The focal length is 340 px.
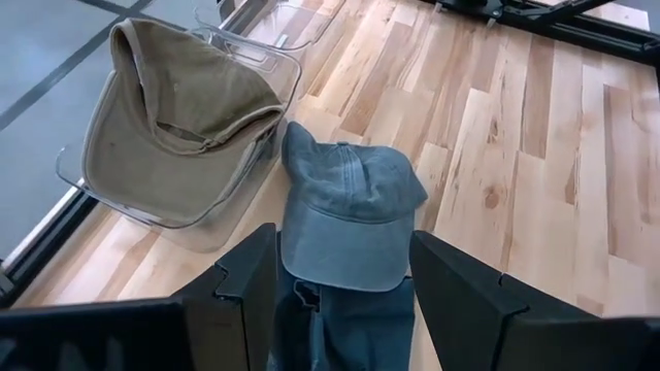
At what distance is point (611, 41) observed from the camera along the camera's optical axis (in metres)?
0.633

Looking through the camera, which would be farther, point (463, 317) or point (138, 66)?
point (138, 66)

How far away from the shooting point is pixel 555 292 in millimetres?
402

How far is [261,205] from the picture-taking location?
0.434 meters

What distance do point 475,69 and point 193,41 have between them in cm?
46.8

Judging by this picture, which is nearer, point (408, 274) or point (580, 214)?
point (408, 274)

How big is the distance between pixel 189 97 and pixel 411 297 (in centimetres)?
34.4

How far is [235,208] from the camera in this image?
428mm

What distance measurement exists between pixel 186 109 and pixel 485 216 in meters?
0.404

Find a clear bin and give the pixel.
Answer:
(270, 71)

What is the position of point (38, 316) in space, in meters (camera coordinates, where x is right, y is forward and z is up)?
(-0.030, 0.033, -0.013)

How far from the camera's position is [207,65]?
15.29 inches

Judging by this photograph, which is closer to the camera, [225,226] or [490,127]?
[225,226]

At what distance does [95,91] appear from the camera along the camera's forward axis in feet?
5.248

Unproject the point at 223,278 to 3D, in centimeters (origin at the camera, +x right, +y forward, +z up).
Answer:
(-2.2, 6.8, -1.9)

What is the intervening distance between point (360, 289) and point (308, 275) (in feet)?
0.180

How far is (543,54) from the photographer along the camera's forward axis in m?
0.627

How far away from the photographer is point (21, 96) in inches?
61.25
